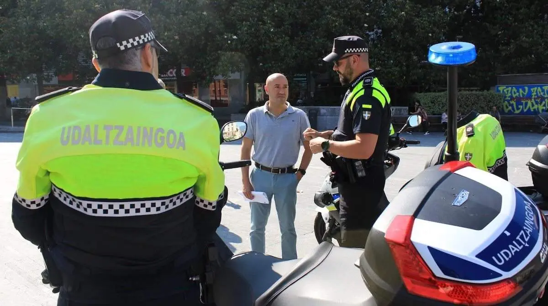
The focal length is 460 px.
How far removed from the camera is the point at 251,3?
20125mm

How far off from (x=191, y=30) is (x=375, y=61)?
8.13 m

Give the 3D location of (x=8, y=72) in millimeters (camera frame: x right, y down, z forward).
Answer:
(-13248, -4005, 23203)

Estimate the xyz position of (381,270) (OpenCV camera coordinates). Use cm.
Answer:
(30, 32, 128)

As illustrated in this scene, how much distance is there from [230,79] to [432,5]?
13.1m

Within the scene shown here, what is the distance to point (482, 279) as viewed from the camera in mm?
1158

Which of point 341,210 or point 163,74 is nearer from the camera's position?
point 341,210

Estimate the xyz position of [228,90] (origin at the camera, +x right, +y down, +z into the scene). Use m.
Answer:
(-2.92, -4.01, 29.88)

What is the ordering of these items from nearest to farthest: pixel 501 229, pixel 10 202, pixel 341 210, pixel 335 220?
pixel 501 229, pixel 341 210, pixel 335 220, pixel 10 202

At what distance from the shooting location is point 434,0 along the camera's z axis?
20.5 m

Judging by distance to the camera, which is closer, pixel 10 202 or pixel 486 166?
pixel 486 166

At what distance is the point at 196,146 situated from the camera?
1598 mm

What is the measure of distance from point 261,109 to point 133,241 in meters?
2.64

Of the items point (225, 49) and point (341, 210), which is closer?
point (341, 210)

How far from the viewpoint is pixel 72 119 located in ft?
4.94

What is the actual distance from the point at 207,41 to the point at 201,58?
0.84 meters

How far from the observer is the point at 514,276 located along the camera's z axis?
1210 mm

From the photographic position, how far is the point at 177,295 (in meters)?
1.69

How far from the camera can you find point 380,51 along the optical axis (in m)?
19.9

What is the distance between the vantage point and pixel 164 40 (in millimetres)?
20516

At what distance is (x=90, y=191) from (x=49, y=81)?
27.9m

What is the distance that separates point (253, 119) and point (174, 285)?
254cm

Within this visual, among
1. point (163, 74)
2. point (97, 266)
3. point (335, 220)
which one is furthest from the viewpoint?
point (163, 74)
